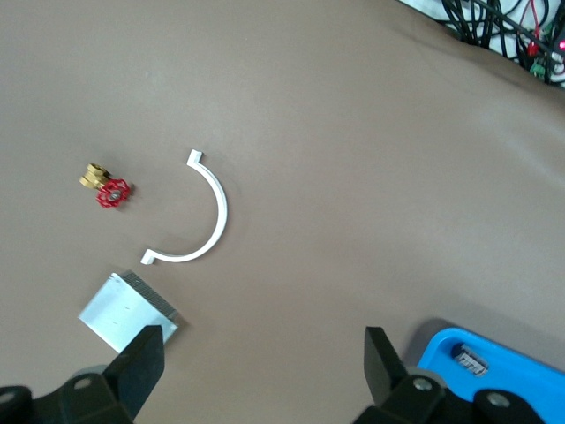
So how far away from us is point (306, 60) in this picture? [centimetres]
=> 51.9cm
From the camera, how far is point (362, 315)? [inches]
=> 21.5in
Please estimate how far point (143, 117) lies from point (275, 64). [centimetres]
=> 22.5cm
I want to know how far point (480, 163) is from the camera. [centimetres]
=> 51.6cm
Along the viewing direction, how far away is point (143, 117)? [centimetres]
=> 54.2cm
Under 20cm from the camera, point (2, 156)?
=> nope
